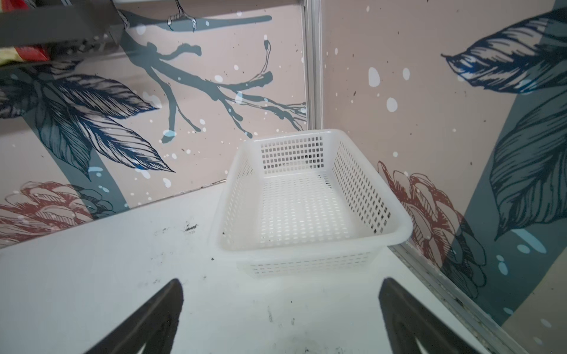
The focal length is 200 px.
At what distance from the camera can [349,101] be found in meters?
0.450

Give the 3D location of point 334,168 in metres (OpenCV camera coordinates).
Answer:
(0.132, -0.014, 0.503)

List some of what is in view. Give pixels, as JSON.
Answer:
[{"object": "white basket", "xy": [309, 249]}]

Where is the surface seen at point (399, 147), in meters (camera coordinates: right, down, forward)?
(0.207, -0.045, 0.353)

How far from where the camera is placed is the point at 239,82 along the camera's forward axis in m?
0.522

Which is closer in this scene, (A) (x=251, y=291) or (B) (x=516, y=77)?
(B) (x=516, y=77)

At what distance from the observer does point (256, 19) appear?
47.2 centimetres

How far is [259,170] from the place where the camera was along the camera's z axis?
1.748ft

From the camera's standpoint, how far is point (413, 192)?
351mm

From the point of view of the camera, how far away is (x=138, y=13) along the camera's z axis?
0.407 meters

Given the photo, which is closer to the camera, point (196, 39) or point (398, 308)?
point (398, 308)

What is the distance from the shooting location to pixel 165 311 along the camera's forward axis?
8.0 centimetres

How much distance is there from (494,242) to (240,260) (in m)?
0.322

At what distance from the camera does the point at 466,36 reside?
22.2 centimetres

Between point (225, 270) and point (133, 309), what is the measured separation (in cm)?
14.1

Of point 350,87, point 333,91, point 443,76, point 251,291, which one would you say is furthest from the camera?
point 333,91

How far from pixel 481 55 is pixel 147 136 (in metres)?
0.631

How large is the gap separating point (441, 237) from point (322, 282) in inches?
8.15
